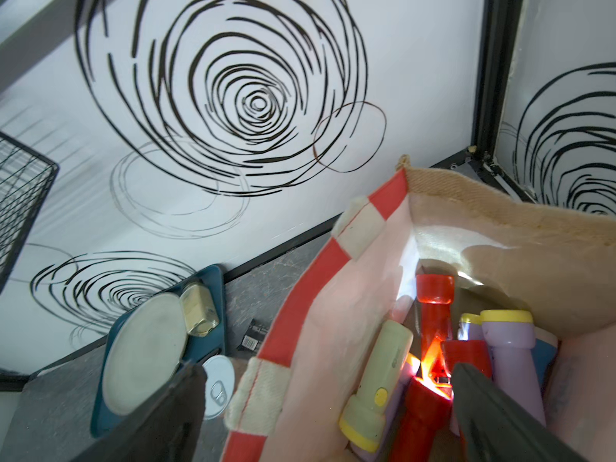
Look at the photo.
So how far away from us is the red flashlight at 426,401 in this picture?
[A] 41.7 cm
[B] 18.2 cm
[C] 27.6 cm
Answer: [C]
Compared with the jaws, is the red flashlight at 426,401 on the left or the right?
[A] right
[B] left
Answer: [A]
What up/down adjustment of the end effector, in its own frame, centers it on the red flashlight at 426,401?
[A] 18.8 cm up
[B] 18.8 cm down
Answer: [B]
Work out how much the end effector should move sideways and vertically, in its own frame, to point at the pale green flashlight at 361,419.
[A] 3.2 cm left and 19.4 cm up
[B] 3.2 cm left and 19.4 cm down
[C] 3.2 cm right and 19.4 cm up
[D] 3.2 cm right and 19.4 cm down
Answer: [D]
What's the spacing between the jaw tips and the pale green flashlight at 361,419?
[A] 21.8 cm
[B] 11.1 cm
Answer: [A]
